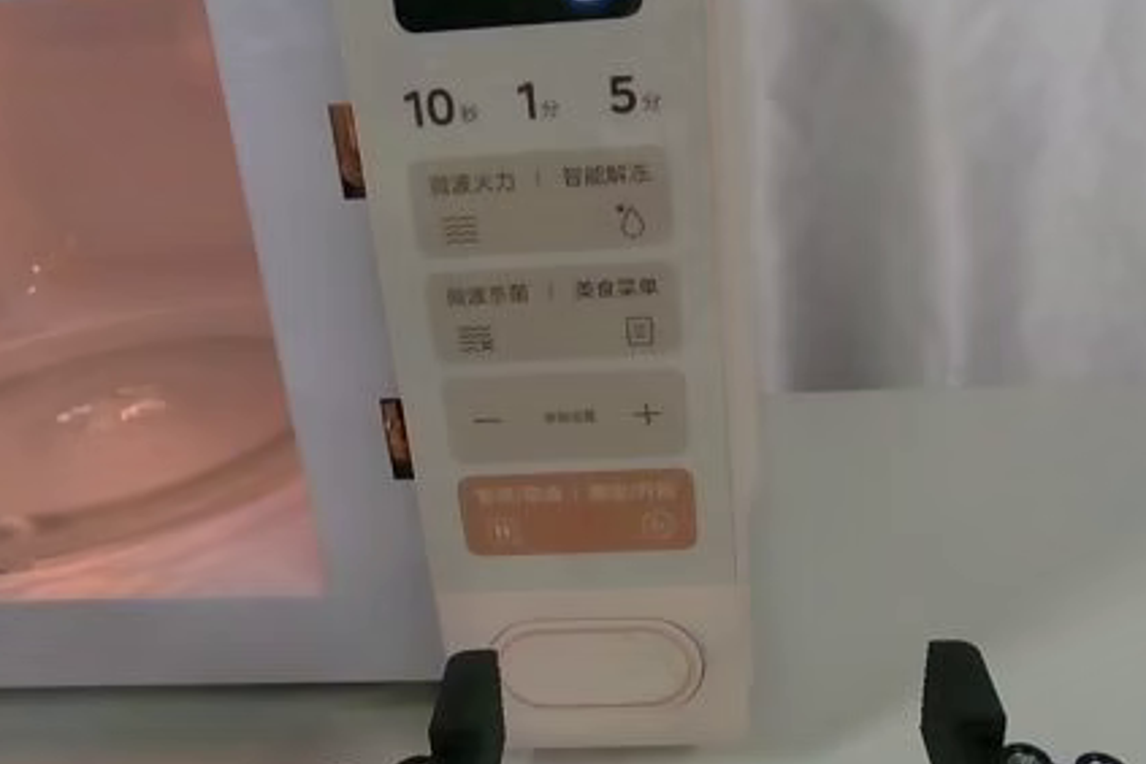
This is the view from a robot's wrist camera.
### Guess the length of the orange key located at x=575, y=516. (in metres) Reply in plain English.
Physically, the orange key located at x=575, y=516 is about 0.059 m in length.

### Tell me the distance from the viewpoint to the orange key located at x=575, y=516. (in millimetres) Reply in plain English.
The range from the camera to the orange key located at x=575, y=516 is 268 mm.

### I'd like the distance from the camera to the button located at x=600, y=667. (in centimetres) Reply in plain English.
In camera coordinates, the button located at x=600, y=667 has a depth of 28.5 cm.

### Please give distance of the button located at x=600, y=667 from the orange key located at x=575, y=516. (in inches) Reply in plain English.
Measured point to point, the button located at x=600, y=667 and the orange key located at x=575, y=516 are 1.9 in apart.

